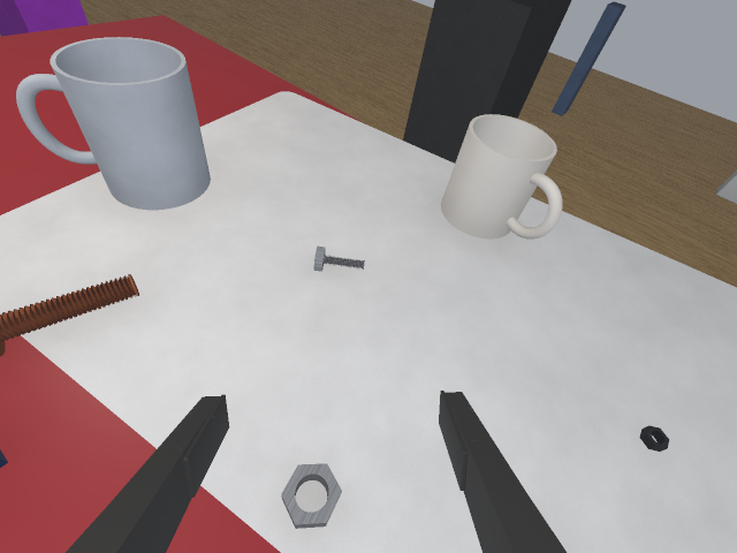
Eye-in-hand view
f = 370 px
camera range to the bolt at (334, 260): 0.29 m.
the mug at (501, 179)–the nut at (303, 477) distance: 0.25 m.
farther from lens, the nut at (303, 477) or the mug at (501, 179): The mug.
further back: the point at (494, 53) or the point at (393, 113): The point at (393, 113).
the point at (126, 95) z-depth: 0.24 m.
